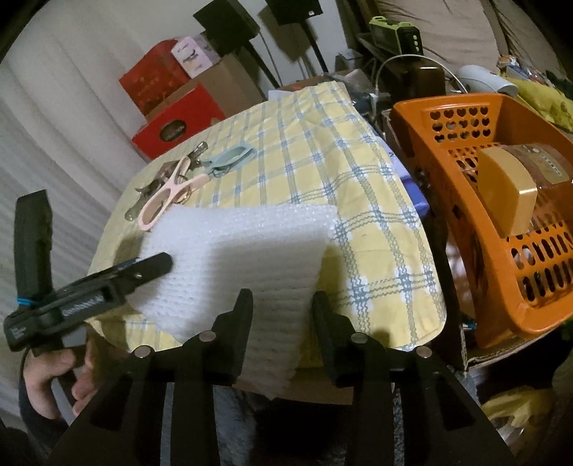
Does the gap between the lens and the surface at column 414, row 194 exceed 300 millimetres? no
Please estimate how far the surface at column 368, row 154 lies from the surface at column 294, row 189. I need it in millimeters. 74
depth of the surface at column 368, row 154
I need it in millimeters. 172
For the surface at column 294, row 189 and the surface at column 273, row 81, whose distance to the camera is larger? surface at column 273, row 81
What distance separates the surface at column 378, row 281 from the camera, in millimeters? 116
